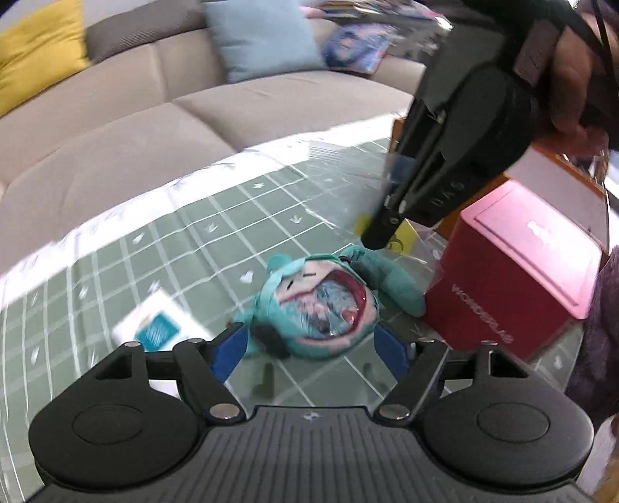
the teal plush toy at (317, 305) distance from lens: 23.7 cm
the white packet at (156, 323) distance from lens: 22.4 cm
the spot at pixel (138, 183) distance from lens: 42.8 cm
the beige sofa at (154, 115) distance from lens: 68.3 cm
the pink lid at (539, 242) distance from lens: 15.8 cm
